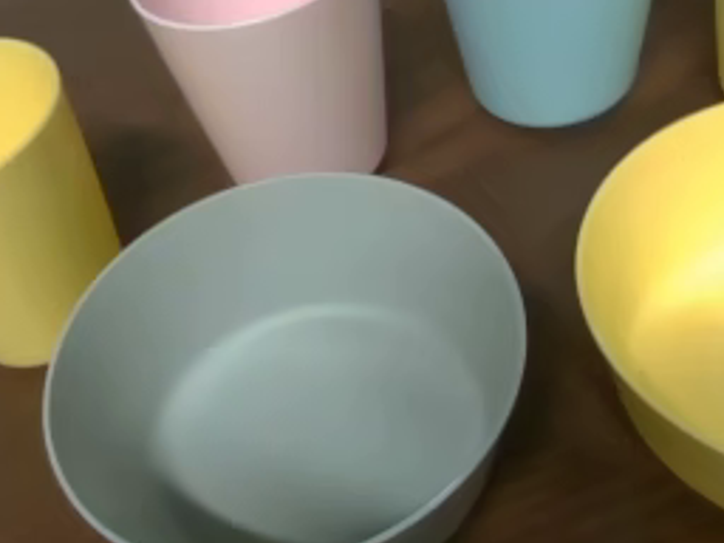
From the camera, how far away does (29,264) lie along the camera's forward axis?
0.847 ft

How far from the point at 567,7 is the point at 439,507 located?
0.518 feet

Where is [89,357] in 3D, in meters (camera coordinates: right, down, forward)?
(-0.072, 0.023, 0.238)

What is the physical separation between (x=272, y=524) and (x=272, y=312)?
68mm

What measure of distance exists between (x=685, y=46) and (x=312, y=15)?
0.154m

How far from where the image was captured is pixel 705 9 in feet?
1.151

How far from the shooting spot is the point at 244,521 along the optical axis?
0.791 feet

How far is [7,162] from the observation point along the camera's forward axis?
235 mm

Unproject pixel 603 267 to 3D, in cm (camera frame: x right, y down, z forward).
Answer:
(6.0, -0.1, 23.2)

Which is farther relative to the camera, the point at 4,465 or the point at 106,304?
the point at 4,465

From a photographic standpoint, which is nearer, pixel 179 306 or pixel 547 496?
pixel 547 496

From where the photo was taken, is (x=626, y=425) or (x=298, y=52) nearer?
(x=626, y=425)

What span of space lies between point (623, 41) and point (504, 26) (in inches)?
1.55

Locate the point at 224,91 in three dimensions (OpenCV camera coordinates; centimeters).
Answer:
(-4.1, -5.3, 27.5)

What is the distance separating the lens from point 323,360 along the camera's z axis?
10.70 inches

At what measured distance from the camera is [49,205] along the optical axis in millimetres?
253

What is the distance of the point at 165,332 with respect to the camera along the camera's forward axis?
0.856 ft

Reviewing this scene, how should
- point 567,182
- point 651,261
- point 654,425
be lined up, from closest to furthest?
point 654,425, point 651,261, point 567,182

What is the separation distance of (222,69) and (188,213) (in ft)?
0.146

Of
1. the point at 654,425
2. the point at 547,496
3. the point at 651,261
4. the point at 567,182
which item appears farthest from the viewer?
the point at 567,182

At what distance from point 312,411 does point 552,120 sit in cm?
13.4

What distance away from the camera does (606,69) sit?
0.303m

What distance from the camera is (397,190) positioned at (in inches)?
9.79
